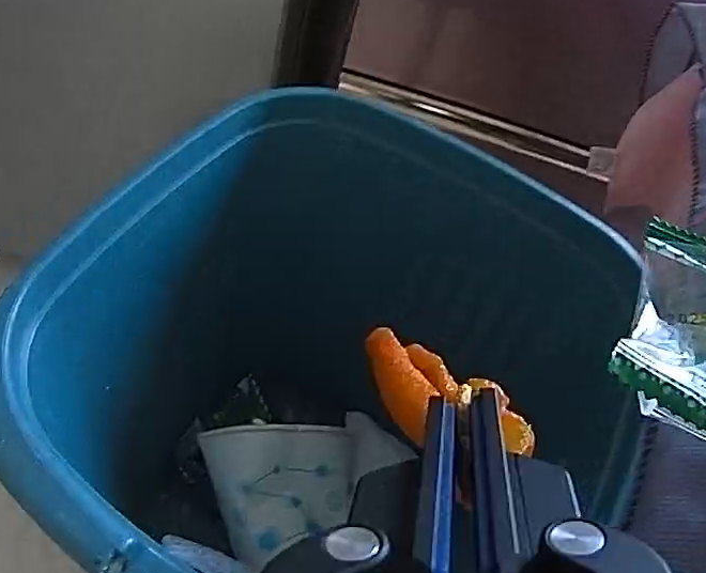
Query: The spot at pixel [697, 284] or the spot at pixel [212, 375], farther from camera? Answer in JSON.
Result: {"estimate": "spot at pixel [212, 375]"}
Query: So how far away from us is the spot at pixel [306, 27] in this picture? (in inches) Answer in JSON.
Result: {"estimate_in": 26.1}
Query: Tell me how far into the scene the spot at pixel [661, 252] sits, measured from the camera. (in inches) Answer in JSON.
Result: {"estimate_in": 6.3}
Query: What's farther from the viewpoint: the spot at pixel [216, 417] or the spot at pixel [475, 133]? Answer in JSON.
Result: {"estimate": "spot at pixel [475, 133]"}
